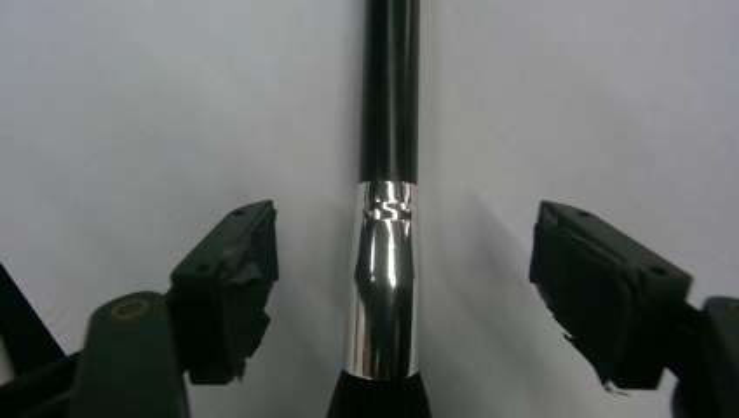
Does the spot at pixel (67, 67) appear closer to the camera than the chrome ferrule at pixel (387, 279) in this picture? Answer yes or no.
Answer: no
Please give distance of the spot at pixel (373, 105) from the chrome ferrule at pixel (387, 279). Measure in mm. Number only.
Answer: 47
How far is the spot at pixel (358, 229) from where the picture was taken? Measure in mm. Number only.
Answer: 102
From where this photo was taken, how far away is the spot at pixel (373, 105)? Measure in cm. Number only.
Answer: 10.3
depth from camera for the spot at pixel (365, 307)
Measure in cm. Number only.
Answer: 9.7
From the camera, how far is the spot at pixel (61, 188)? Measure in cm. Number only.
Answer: 11.7
